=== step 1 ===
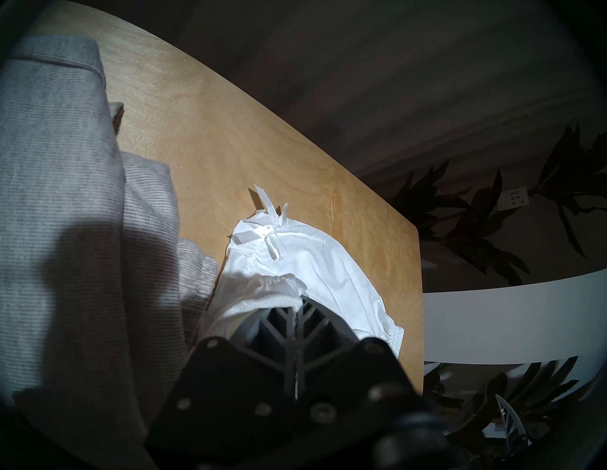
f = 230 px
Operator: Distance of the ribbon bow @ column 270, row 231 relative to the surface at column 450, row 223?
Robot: About 105.6 cm.
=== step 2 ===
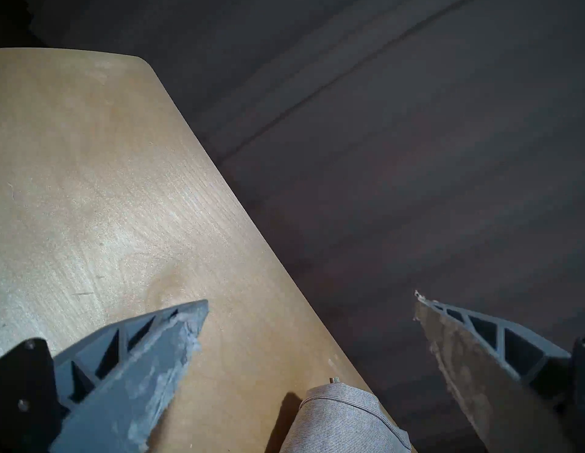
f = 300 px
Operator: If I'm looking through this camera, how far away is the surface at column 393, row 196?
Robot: About 86.0 cm.
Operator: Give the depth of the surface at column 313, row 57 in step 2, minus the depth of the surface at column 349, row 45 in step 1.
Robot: 19.0 cm.
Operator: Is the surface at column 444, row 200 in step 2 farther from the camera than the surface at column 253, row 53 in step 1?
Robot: Yes.
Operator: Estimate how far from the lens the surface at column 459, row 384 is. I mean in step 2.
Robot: About 7.8 cm.
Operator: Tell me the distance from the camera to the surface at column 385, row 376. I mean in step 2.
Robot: About 108.9 cm.
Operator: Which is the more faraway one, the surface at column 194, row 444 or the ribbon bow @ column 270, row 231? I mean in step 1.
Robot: The ribbon bow @ column 270, row 231.
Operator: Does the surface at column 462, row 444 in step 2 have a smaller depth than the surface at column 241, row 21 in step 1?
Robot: No.
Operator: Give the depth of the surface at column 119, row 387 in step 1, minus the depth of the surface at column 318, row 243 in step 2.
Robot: -91.7 cm.
